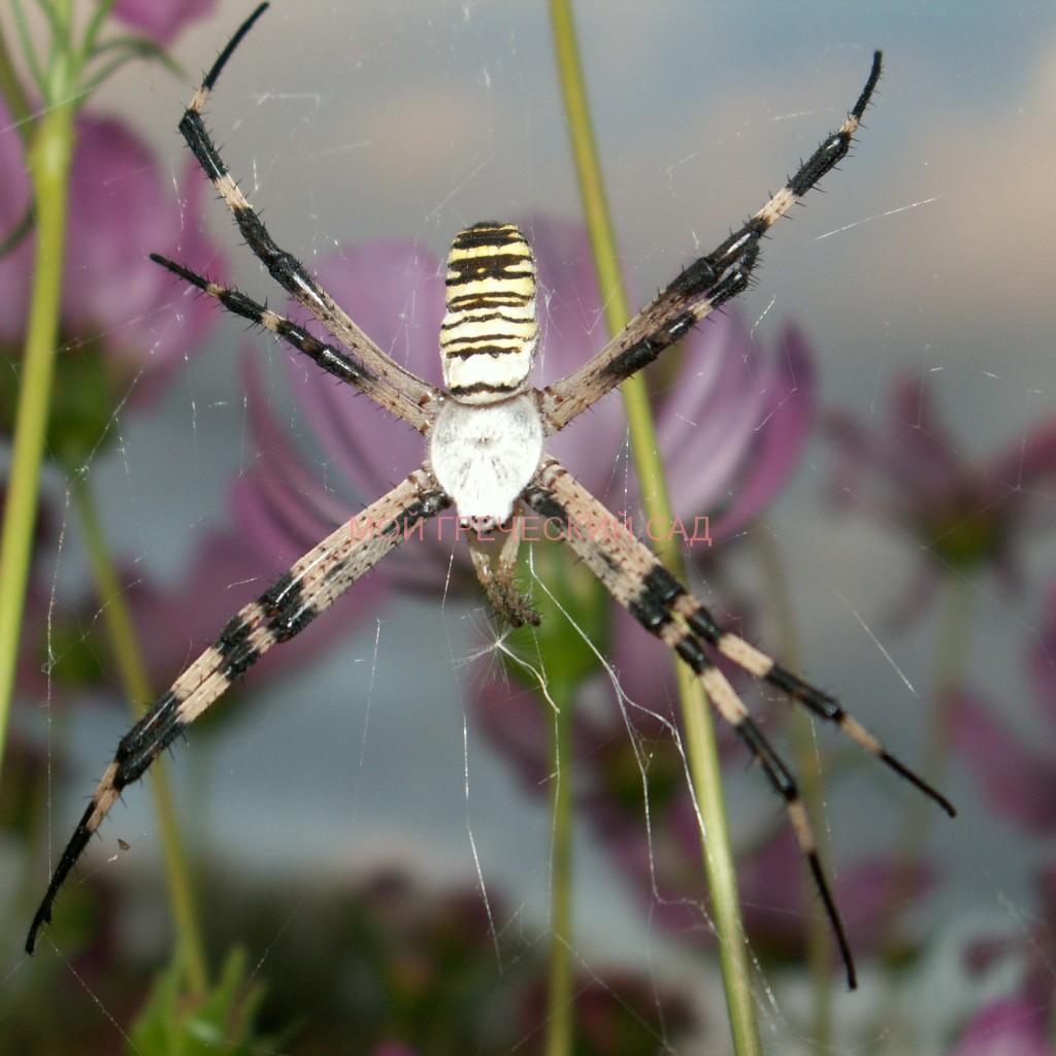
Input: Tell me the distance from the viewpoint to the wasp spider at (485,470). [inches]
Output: 3.0 inches
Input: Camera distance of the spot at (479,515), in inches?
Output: 3.0 inches
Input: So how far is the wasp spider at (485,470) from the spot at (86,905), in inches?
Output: 1.2 inches
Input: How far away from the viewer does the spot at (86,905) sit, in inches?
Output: 2.9 inches
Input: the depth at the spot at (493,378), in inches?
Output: 2.8 inches
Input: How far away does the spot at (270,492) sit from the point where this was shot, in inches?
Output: 2.7 inches
